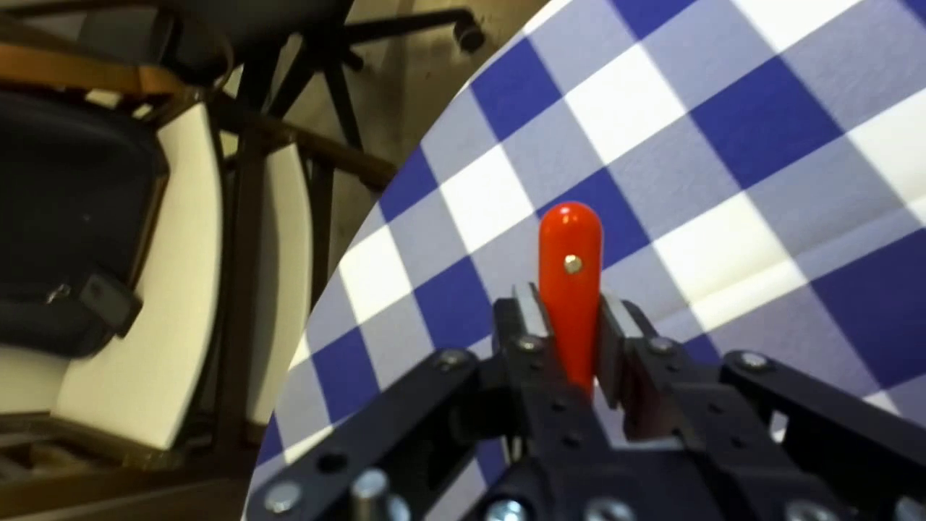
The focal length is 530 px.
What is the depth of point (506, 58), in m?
0.290
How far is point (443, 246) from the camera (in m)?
0.294
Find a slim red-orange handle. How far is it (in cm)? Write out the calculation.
Position in the image: (570, 225)
Opposite edges: (540, 298), (598, 299)
Span in the image = sqrt((598 - 540)^2 + (299 - 298)^2) = 58 px
Actual span: about 1.6 cm
Depth = focal length * actual span / span in the image = 530 * 1.6 / 58 = 14.6 cm
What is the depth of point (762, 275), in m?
0.214
